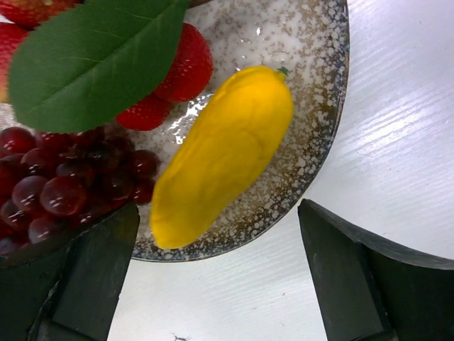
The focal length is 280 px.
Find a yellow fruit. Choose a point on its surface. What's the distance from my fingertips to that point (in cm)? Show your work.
Where the fingertips would meet: at (218, 208), depth ≈ 14.9 cm
Yellow fruit: at (232, 141), depth ≈ 14.7 cm
Ahead = object depth - fingertip depth = 14.7 - 14.9 = -0.2 cm
Right of the fingertips ≈ 0.7 cm
Down from the fingertips ≈ -3.5 cm
Distance = sqrt(ahead^2 + right^2 + down^2) = sqrt((-0.2)^2 + 0.7^2 + (-3.5)^2) = 3.6 cm
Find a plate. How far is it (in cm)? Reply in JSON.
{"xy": [300, 35], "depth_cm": 15.6}
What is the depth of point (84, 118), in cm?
11.8
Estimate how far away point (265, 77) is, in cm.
14.2
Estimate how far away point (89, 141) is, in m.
0.169
